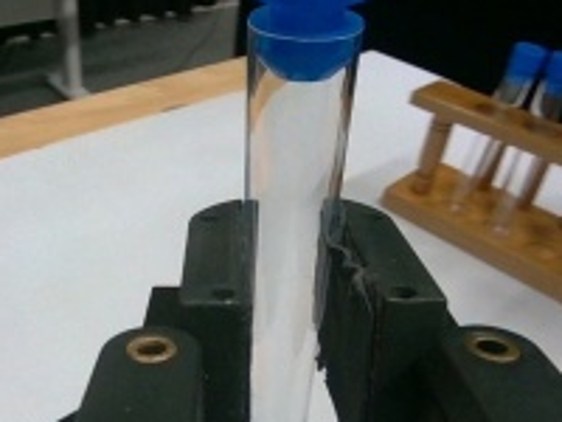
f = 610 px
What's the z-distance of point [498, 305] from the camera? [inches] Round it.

14

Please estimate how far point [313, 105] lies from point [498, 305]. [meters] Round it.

0.32

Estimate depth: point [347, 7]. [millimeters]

66

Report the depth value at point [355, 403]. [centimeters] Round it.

8

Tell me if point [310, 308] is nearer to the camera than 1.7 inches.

no

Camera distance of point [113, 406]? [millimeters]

61

